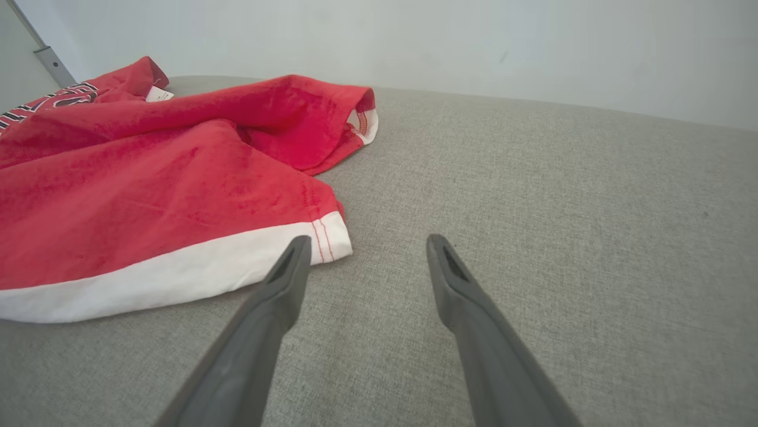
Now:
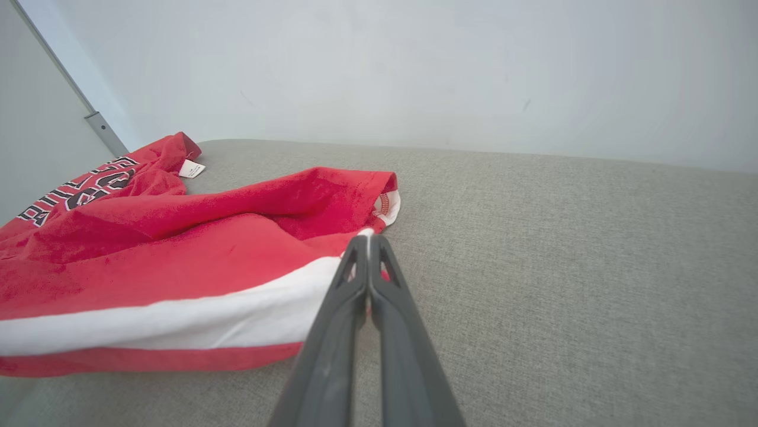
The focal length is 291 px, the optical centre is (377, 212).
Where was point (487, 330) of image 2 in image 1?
[456, 222]
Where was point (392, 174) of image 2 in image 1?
[369, 89]
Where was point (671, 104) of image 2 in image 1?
[635, 61]
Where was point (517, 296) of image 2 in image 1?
[484, 197]
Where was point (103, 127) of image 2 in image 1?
[55, 64]
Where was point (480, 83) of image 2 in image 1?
[461, 29]
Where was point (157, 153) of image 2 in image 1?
[121, 80]
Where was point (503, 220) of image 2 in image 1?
[476, 141]
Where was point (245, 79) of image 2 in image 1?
[216, 13]
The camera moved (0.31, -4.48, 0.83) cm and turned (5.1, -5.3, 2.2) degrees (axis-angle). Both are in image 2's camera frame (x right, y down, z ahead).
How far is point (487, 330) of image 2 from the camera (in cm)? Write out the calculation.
Same point in image 1: (456, 222)
Lens distortion: small
Without the rotation = (456, 222) rotated by (-5.1, 5.3, -2.2) degrees = (487, 245)
Disparity in y = 245 - 330 = -85 px
Pixels from centre = 245 - 212 = 33 px
Depth = (focal length * move down - pixels from centre * move ahead) / disparity = (291 * (-4.48) - 33 * 0.83) / (-85) = (-1303.68 - 27.39) / (-85) = -1331.07 / (-85) = 15.7 cm
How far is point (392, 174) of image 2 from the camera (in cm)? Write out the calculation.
Same point in image 1: (369, 89)
Lens distortion: small
Without the rotation = (369, 89) rotated by (-5.1, 5.3, -2.2) degrees = (392, 118)
Disparity in y = 118 - 174 = -56 px
Pixels from centre = 118 - 212 = -94 px
Depth = (focal length * move down - pixels from centre * move ahead) / disparity = (291 * (-4.48) - (-94) * 0.83) / (-56) = (-1303.68 - (-78.02)) / (-56) = -1225.66 / (-56) = 21.9 cm
